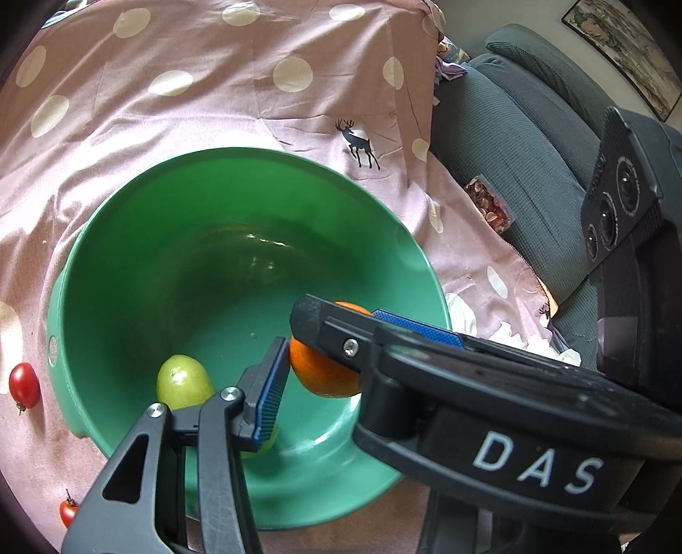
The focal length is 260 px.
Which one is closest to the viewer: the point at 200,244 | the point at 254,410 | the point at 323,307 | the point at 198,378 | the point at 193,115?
the point at 254,410

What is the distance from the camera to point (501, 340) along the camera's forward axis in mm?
307

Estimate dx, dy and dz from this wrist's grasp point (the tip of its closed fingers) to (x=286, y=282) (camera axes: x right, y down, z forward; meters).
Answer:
(-0.043, -0.032, 0.071)

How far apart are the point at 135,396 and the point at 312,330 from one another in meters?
0.109

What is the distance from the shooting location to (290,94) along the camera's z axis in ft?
1.103

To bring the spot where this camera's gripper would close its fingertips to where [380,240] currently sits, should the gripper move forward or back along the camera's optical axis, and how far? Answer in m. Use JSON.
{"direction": "forward", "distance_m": 0.058}

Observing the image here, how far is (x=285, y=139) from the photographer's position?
0.320 metres

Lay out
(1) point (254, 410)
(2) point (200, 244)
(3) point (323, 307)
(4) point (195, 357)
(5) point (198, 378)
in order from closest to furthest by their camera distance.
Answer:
(1) point (254, 410) < (3) point (323, 307) < (5) point (198, 378) < (4) point (195, 357) < (2) point (200, 244)

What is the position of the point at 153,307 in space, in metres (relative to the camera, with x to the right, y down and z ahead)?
(-0.121, 0.019, 0.135)

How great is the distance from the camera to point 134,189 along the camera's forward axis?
101mm

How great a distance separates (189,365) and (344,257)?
5.55 inches

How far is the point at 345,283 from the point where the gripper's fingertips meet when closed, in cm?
8.7

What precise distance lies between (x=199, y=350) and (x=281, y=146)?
0.846 feet

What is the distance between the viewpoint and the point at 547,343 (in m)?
0.336

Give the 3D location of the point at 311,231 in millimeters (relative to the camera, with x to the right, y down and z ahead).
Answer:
(-25, -39, 210)

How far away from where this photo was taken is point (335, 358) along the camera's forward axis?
0.257 ft

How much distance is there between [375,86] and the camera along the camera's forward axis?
0.371 m

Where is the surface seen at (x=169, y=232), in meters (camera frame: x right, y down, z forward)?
(-0.112, -0.030, 0.142)

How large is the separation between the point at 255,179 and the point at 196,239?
6.0 cm

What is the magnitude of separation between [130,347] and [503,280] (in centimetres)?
57.1

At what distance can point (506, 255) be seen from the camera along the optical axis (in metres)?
0.465

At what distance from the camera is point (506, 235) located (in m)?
0.479

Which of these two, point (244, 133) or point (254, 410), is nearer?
point (254, 410)

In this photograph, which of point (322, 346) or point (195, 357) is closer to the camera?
point (322, 346)

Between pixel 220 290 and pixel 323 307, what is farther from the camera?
pixel 220 290

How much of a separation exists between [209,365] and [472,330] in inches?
11.75

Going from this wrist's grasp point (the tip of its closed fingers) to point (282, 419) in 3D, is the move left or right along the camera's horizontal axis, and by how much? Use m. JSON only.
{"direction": "left", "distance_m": 0.037}
